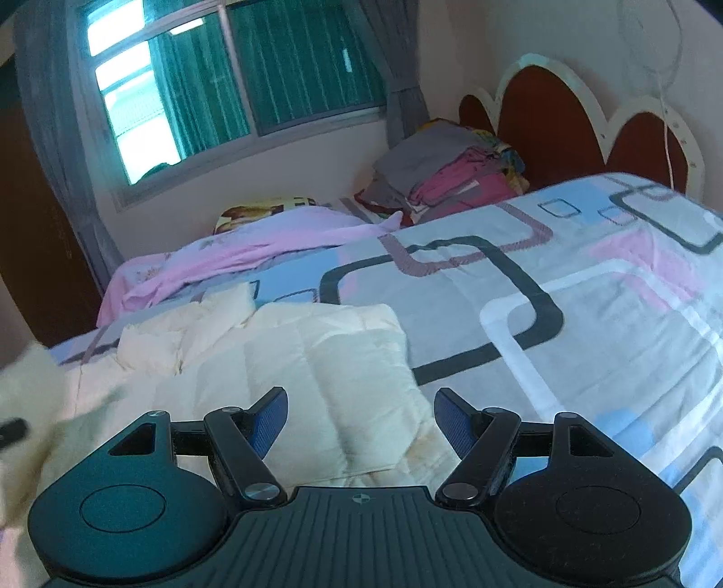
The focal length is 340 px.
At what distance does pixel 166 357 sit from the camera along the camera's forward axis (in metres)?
0.355

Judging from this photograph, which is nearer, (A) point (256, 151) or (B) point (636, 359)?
(B) point (636, 359)

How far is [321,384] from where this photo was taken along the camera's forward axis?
26.7 centimetres

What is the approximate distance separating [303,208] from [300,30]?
1.314 m

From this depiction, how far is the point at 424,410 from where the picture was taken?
9.45 inches

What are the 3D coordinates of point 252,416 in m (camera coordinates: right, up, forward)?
(-0.037, -0.033, 0.102)

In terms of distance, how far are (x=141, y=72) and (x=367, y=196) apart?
1499 mm

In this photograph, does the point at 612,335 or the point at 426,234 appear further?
the point at 426,234

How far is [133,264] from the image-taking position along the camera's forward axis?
962 millimetres

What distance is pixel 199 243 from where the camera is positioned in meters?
0.774

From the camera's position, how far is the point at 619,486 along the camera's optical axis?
4.8 cm

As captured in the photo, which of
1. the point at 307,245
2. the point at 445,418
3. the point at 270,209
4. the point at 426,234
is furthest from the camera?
the point at 270,209

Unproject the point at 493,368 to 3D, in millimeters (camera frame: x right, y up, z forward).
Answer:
(115, -48, 290)

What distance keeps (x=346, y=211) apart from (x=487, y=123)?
0.829 m

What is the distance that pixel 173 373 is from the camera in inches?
13.21

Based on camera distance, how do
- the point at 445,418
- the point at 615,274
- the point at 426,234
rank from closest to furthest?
the point at 445,418, the point at 615,274, the point at 426,234

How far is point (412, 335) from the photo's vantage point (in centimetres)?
34.9

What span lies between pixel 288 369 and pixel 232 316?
135mm

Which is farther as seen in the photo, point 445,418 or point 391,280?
point 391,280

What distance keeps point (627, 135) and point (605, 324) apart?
918 millimetres

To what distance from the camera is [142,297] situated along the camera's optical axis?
61.0 centimetres

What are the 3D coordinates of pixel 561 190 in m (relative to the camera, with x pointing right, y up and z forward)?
(0.402, 0.260, 0.581)

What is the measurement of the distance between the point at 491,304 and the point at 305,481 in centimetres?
26.8
